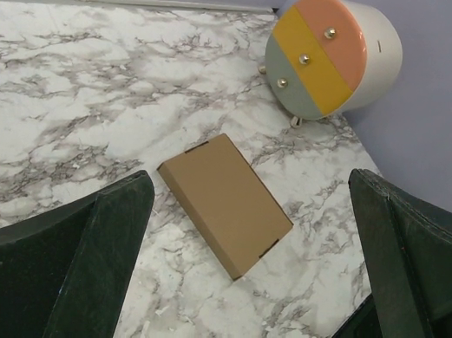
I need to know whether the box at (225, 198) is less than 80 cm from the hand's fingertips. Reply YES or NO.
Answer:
YES.
